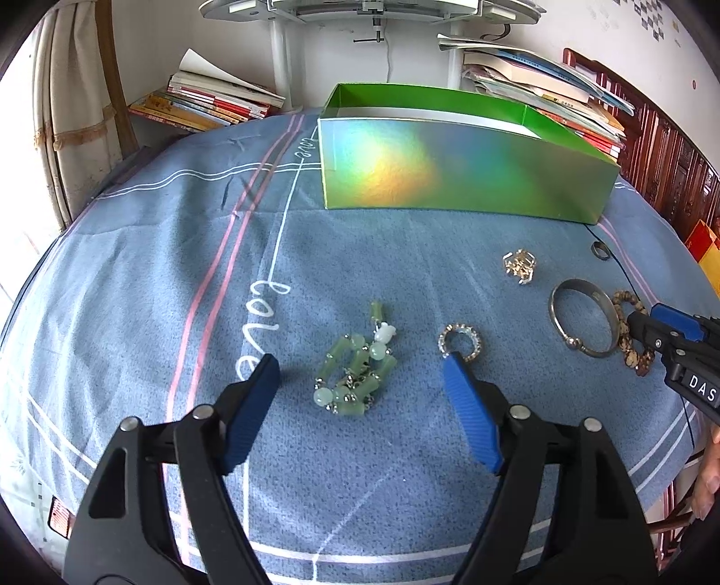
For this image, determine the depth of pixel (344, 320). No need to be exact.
14 cm.
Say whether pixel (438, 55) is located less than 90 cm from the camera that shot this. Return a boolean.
true
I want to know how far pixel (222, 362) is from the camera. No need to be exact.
Pixel (222, 362) sits about 12 cm away.
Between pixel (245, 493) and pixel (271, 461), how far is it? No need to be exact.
About 2 cm apart.
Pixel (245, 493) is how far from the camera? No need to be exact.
The depth is 8 cm.
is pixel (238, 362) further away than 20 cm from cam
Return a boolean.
false
